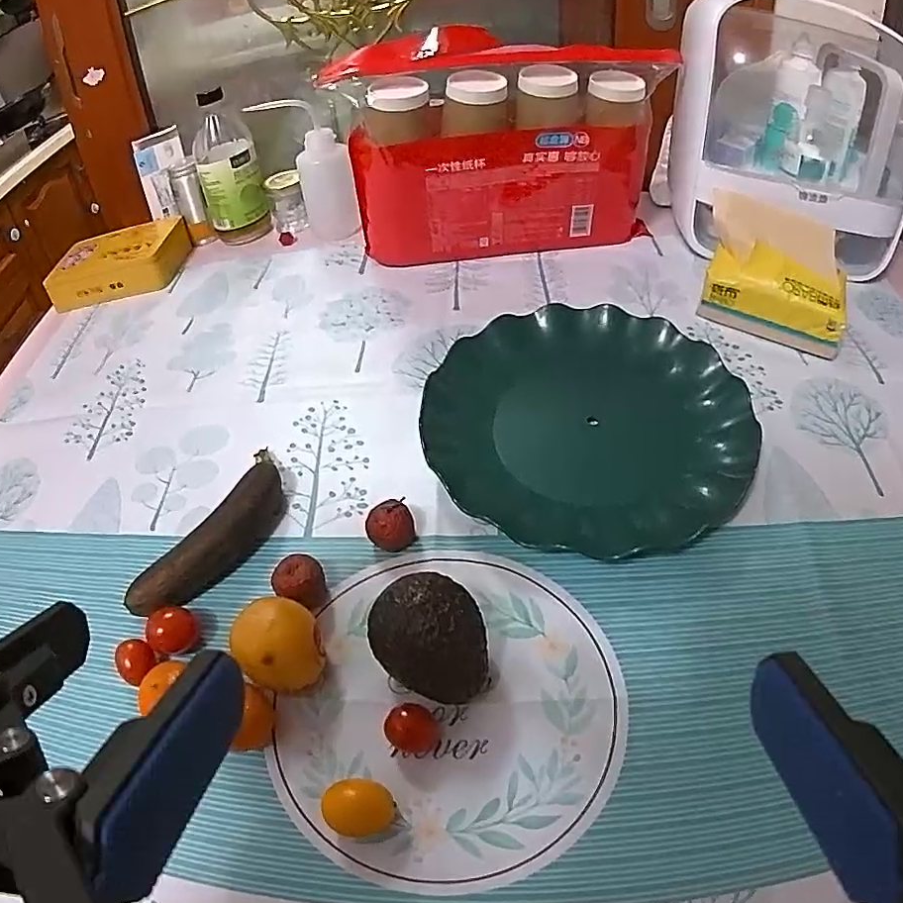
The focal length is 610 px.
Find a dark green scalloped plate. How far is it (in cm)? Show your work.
Pixel: (602, 434)
Edge pixels: (422, 398), (757, 460)
Apparent span = √((757 − 422)² + (460 − 398)²) = 341 px
Physical span ≈ 23.7 cm
Distance = focal length × physical span ÷ apparent span = 610 × 23.7 ÷ 341 = 42.4 cm
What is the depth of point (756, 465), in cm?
38.1
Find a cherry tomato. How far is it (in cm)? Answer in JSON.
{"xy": [173, 626], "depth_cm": 31.4}
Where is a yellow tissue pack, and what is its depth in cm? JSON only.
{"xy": [772, 281], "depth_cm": 46.5}
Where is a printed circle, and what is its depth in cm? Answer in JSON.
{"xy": [520, 773], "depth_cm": 28.7}
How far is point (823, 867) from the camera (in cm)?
23.8
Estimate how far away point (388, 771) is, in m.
0.289
